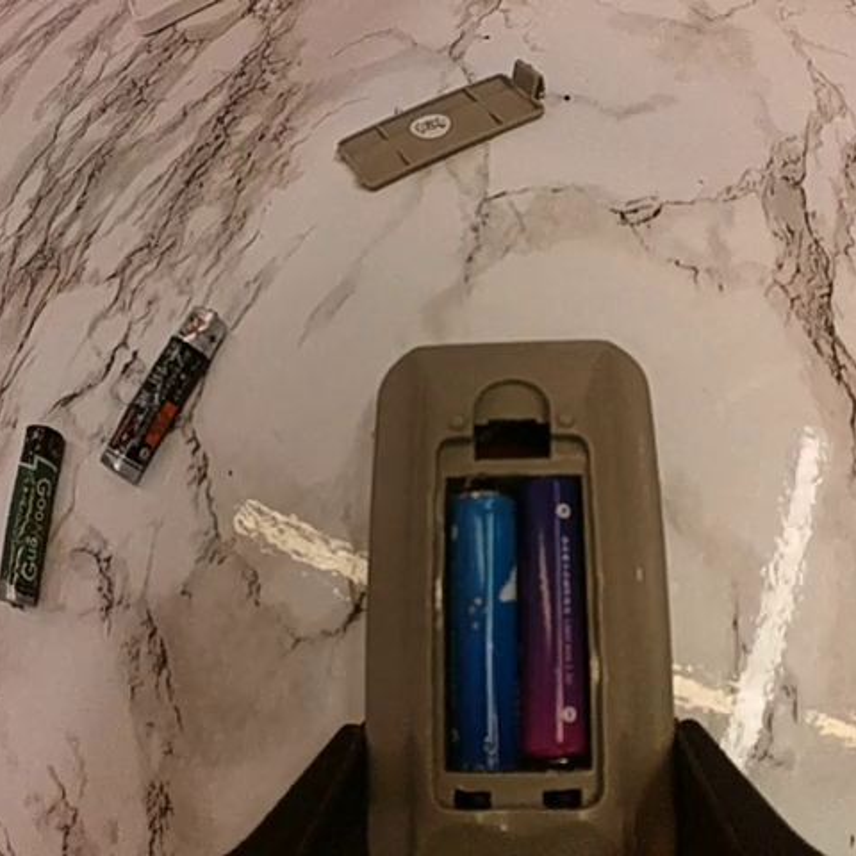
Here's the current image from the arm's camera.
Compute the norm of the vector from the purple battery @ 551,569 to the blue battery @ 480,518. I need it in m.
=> 0.013 m
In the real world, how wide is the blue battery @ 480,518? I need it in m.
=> 0.010 m
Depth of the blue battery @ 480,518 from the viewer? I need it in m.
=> 0.091 m
